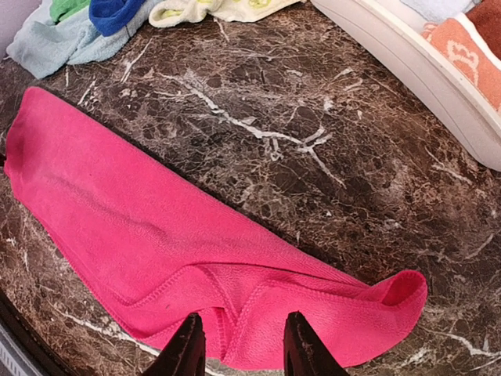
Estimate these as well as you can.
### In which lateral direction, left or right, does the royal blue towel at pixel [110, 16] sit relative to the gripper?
Left.

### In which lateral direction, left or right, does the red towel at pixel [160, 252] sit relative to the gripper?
Left.

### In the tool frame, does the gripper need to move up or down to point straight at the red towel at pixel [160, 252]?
Down.

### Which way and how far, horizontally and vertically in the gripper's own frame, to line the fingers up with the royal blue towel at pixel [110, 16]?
Left by 0.174 meters; up by 0.174 meters.

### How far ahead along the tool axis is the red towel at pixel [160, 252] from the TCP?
0.108 meters.

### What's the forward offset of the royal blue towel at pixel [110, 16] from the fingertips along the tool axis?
0.278 meters.

